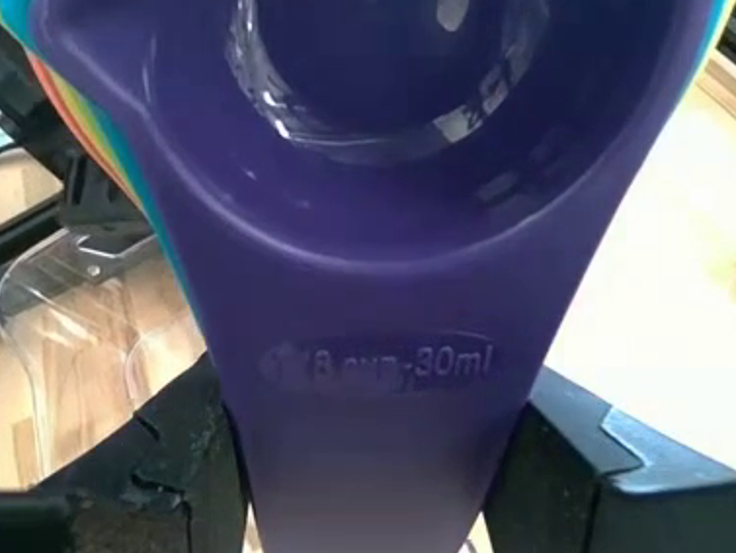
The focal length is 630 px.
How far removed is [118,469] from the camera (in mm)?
59

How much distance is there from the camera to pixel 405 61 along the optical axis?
6.7 cm

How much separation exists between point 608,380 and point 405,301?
0.296 meters

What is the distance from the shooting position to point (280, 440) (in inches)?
3.29

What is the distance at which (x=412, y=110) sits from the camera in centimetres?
7.0

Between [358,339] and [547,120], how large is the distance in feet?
0.101

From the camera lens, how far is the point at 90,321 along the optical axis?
428 mm

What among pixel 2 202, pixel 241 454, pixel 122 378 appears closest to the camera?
pixel 241 454

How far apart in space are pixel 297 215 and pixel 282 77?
15 millimetres

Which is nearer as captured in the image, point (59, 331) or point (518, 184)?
point (518, 184)

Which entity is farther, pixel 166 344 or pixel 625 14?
pixel 166 344

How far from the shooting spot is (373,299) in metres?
0.068

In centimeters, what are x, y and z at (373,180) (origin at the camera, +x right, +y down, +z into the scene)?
(0.0, -1.1, 7.0)

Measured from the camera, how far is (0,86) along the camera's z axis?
0.960ft

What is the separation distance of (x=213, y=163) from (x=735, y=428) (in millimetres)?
324

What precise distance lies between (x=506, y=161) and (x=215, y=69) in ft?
0.104

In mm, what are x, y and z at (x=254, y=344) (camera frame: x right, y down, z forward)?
(-13, 8, 72)

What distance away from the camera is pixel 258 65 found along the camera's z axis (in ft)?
0.211

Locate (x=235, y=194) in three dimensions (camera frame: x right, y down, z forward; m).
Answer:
(-0.013, -0.008, 0.062)

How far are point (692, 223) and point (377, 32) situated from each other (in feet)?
1.136

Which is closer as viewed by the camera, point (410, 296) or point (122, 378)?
point (410, 296)

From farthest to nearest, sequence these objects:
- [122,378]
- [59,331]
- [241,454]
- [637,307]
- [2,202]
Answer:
[2,202], [59,331], [122,378], [637,307], [241,454]

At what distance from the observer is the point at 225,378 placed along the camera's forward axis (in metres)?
0.076
